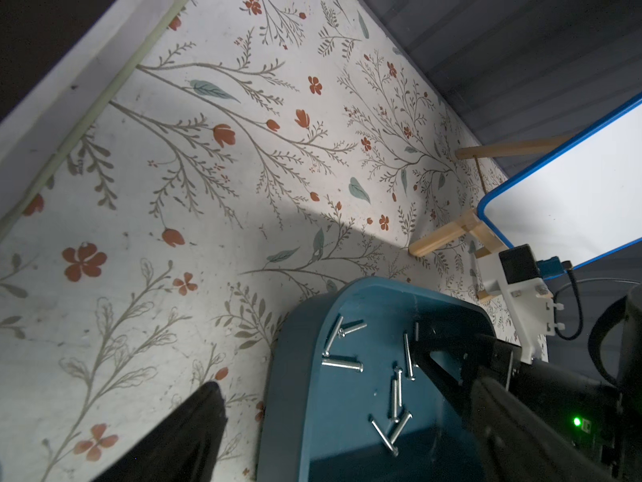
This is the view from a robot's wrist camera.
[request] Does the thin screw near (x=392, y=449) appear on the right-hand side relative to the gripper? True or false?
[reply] True.
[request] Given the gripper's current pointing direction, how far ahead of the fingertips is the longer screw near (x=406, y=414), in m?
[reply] Approx. 0.096 metres.
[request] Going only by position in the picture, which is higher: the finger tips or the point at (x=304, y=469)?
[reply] The finger tips.
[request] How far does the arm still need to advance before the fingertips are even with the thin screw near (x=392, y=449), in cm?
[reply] Approx. 7.1 centimetres.
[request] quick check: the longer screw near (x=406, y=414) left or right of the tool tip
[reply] Right.
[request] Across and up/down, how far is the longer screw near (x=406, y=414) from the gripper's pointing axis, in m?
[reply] Right by 0.058 metres, down by 0.163 metres.
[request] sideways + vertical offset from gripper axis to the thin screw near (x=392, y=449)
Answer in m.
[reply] Right by 0.042 metres, down by 0.170 metres.
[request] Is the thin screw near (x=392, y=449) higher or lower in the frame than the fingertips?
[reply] Lower.
